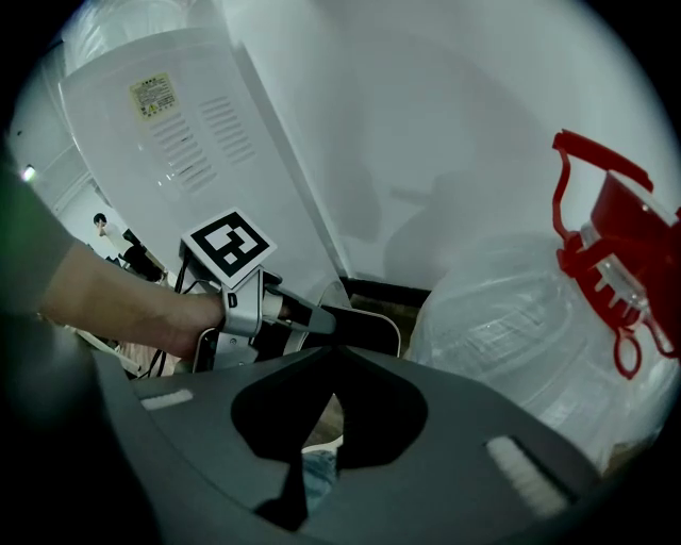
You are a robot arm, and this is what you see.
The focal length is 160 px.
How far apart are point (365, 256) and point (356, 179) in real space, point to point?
21.6 cm.
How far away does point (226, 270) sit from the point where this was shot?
11.4 cm.
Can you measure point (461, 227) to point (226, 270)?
35.5 cm.
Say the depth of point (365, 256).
44.7 cm.
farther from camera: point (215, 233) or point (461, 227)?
Point (461, 227).
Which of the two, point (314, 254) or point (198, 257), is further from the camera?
Point (314, 254).
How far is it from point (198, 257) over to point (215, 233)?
2.7 cm.
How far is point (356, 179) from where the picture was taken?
28.0 cm.
